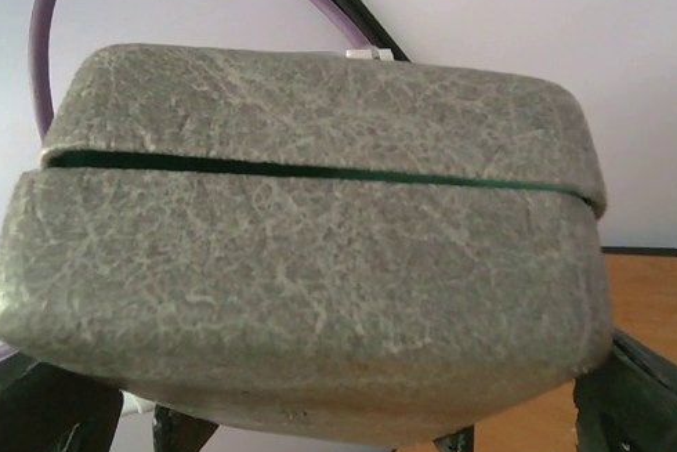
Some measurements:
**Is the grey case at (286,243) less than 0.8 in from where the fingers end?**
No.

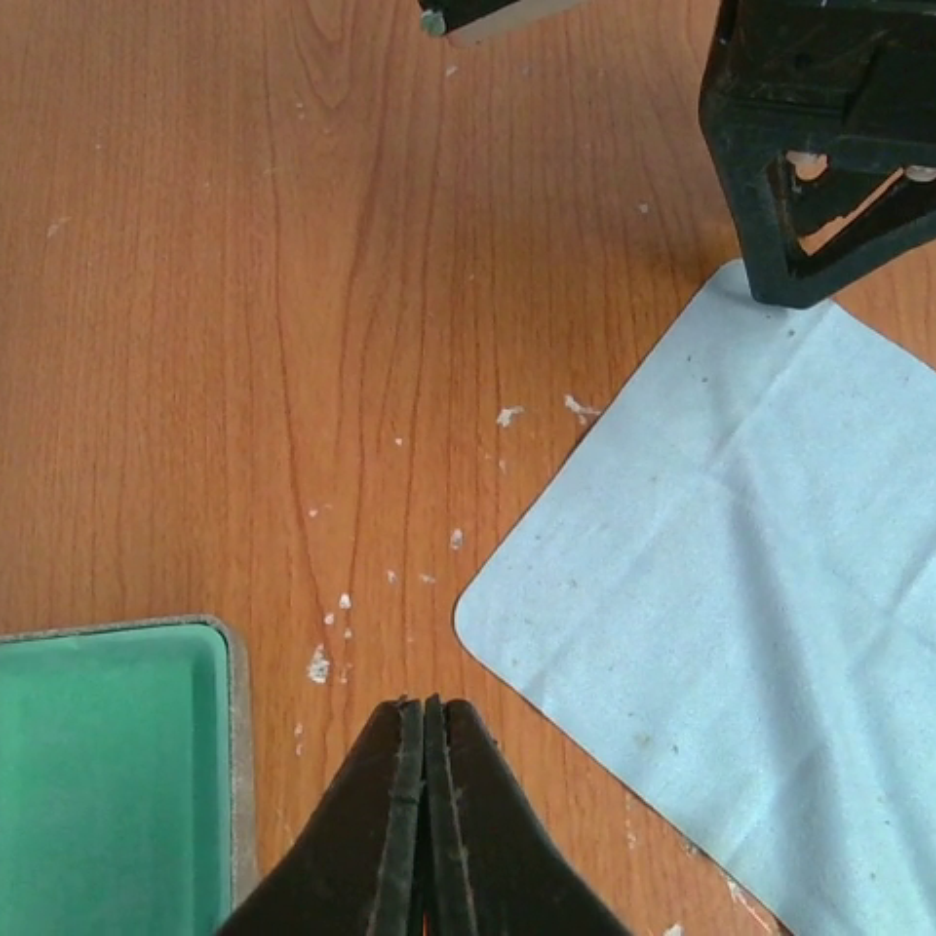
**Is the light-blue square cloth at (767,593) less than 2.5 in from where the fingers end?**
No.

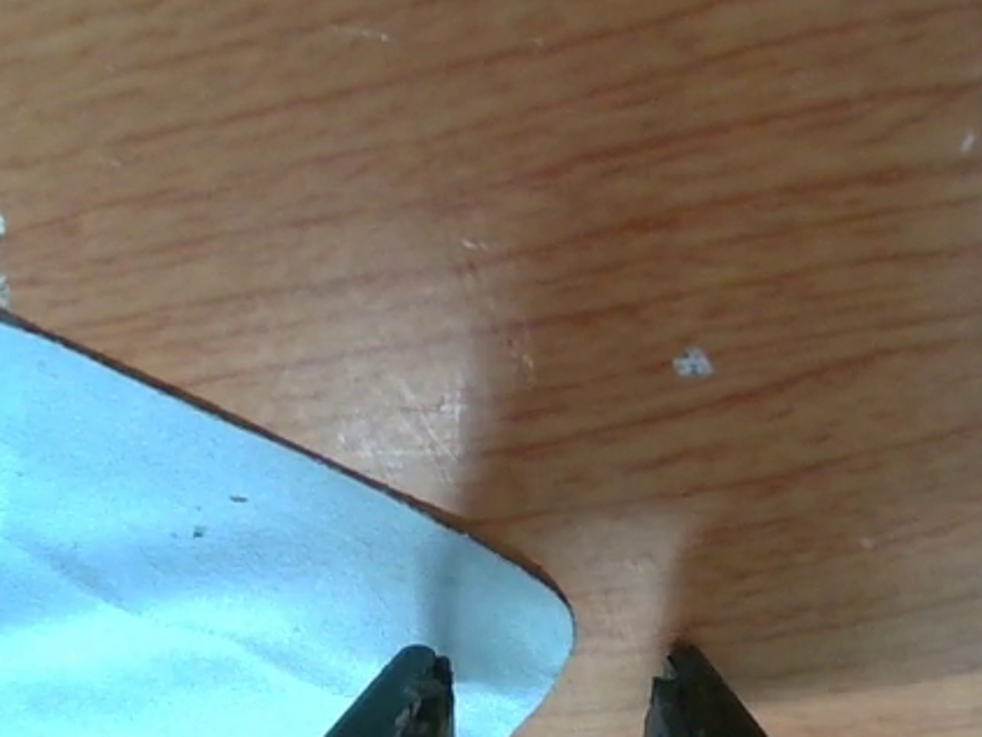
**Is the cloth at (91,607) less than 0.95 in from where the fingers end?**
No.

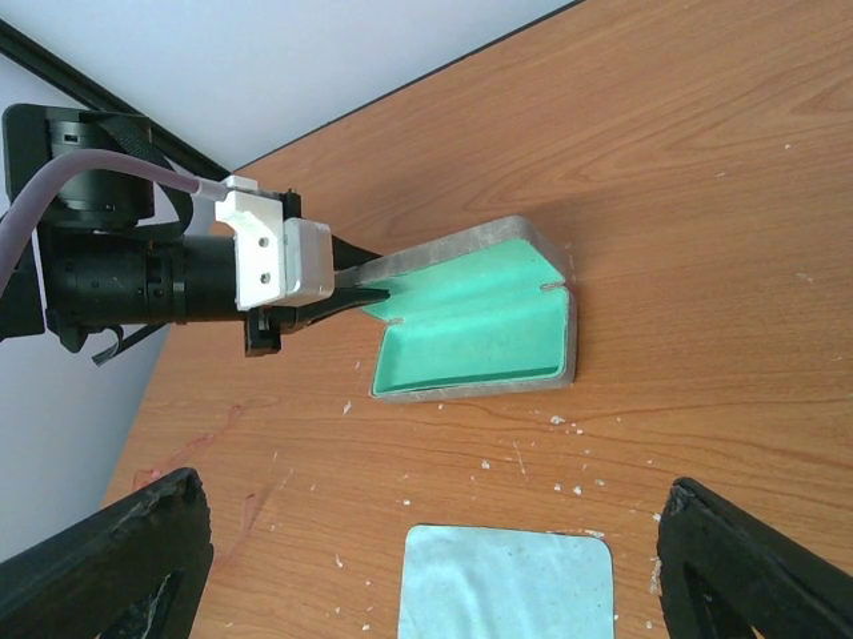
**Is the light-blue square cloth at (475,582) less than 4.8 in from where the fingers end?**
No.

